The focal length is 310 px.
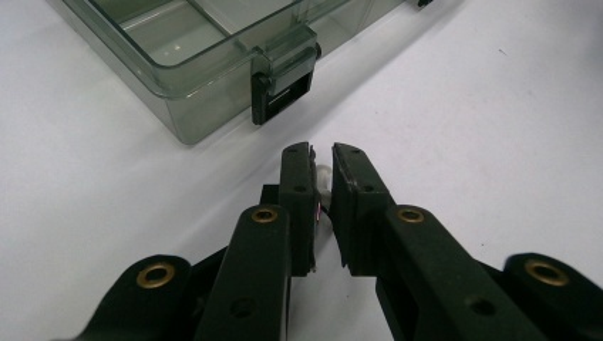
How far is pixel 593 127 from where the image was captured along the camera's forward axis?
15.4 cm

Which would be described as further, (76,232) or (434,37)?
(434,37)

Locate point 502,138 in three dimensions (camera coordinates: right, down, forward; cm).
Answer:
(9.2, -1.4, 13.9)

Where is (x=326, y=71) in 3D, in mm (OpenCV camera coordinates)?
(12, -44, 137)

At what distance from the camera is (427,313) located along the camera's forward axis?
0.050m

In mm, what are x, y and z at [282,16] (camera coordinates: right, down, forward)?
(-5, -44, 87)

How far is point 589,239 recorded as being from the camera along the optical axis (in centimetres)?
12.5

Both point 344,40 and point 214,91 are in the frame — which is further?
point 344,40

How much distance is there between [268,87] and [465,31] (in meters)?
0.132

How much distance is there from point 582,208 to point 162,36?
19.2 cm

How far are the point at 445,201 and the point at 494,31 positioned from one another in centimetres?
11.5

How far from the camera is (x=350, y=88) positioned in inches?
5.30

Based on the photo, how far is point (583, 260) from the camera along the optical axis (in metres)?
0.120

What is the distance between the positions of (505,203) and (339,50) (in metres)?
0.097

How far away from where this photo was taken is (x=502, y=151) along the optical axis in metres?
0.136

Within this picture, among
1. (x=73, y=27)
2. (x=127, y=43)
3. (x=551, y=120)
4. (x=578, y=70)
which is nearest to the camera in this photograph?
(x=127, y=43)

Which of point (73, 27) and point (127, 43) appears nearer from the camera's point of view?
point (127, 43)

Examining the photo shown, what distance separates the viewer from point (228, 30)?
12.9cm

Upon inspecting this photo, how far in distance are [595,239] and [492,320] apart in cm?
12.5

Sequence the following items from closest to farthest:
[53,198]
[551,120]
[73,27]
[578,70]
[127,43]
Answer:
[127,43], [53,198], [73,27], [551,120], [578,70]

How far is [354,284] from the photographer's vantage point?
96 mm

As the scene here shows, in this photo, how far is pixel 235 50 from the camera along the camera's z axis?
83mm

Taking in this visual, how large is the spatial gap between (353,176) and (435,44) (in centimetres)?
11.7
